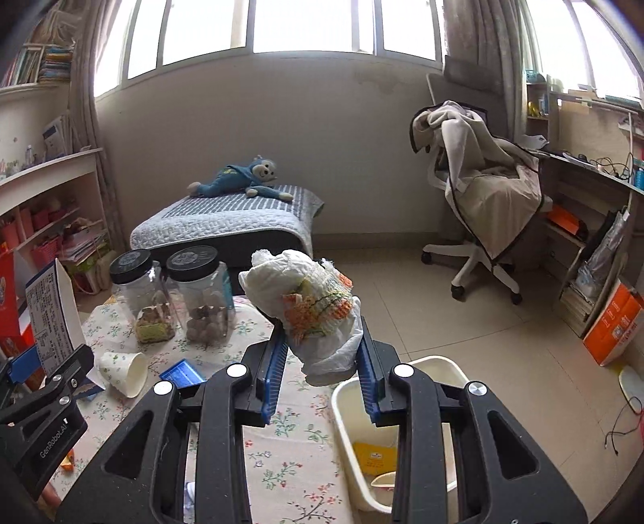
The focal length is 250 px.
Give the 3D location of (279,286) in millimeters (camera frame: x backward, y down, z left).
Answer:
(-98, 9, 17)

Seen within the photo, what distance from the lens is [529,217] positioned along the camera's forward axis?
62.9cm

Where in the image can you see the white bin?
(350,423)

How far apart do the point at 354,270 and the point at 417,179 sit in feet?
1.99

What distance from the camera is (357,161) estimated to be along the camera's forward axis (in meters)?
1.15

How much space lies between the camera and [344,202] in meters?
1.24

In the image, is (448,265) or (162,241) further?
(448,265)

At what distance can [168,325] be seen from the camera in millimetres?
401

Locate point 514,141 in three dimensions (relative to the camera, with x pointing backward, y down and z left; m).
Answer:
(-0.909, -0.657, -1.033)

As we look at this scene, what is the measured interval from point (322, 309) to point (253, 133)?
1.17 m

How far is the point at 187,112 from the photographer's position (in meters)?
0.92

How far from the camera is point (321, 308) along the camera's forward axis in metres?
0.10

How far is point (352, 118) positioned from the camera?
1.04 meters

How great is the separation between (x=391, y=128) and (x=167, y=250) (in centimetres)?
111.2

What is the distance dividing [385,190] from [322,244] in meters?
0.44

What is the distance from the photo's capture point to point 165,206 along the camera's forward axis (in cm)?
112.3

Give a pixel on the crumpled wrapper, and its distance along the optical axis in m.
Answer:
(310, 315), 0.096 m

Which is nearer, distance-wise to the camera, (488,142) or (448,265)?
(488,142)

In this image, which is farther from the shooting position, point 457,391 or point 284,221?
point 284,221
